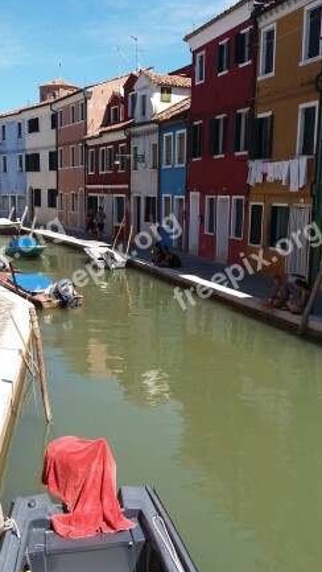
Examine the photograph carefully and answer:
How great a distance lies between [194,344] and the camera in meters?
14.6

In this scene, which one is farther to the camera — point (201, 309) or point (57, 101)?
point (57, 101)

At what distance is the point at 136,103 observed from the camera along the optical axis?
31.3 metres

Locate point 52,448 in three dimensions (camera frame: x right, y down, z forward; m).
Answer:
(-1.09, 1.63, 6.25)

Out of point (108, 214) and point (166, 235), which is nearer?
point (166, 235)

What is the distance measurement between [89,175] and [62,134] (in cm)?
543

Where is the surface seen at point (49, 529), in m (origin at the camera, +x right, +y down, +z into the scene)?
(-0.98, 2.14, 5.45)

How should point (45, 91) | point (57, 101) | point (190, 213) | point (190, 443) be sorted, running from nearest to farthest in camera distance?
point (190, 443) < point (190, 213) < point (57, 101) < point (45, 91)

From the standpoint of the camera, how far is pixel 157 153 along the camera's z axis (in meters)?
29.1

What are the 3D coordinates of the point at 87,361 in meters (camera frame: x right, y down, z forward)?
(-1.53, 1.57, 13.08)

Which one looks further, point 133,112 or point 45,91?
point 45,91

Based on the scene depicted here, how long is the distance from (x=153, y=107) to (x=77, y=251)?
7.91 meters

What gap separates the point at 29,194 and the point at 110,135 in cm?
1442

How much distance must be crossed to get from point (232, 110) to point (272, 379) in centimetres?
1305

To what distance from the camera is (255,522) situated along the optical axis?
22.6 feet

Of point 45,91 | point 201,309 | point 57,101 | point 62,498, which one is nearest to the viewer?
point 62,498

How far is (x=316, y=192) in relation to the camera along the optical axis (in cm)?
1761

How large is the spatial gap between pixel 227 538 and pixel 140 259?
65.2ft

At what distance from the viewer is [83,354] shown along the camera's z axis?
1357 centimetres

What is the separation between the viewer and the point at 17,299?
53.0 feet

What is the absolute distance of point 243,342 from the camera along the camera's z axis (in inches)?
573

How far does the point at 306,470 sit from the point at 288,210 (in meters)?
12.3

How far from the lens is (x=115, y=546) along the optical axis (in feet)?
17.3
